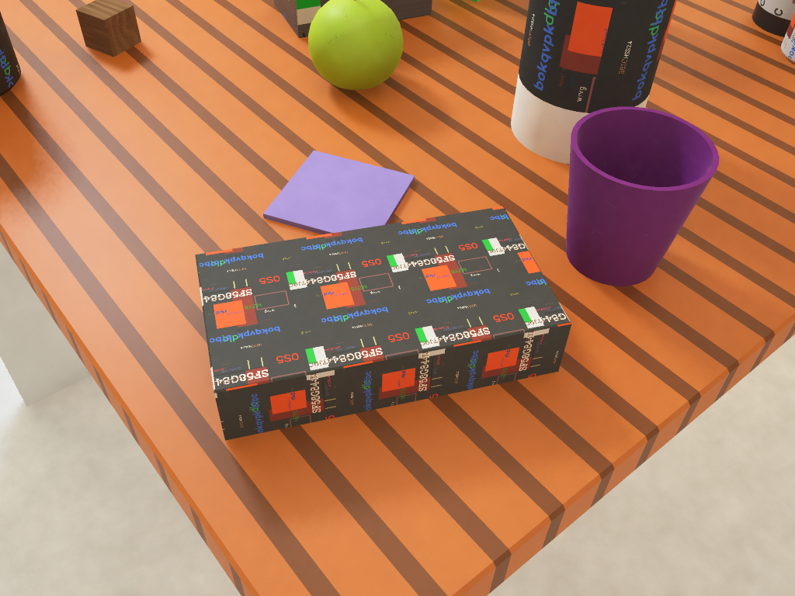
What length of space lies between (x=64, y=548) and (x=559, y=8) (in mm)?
1205

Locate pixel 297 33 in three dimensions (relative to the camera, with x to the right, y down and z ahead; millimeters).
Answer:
(-81, -215, 627)

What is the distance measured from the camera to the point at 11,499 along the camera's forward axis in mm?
1343

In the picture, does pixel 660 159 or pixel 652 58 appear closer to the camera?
pixel 660 159

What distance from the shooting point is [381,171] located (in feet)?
1.64

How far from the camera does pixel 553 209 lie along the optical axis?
0.48m

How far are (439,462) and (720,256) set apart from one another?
0.736 ft

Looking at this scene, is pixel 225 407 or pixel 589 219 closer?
pixel 225 407

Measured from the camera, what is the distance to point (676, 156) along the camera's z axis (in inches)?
16.76

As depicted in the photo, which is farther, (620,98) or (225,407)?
(620,98)

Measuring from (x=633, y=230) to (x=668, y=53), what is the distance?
0.30 metres

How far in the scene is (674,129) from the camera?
422 mm

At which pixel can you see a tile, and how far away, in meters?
[338, 195], 0.481 meters

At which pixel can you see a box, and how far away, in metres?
(374, 319), 0.363 metres

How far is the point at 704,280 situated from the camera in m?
0.44

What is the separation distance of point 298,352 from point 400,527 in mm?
88

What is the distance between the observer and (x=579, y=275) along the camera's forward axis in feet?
1.45

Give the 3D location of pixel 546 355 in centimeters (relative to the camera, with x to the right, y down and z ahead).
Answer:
(7.3, 2.8, 37.8)

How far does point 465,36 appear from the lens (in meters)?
0.64
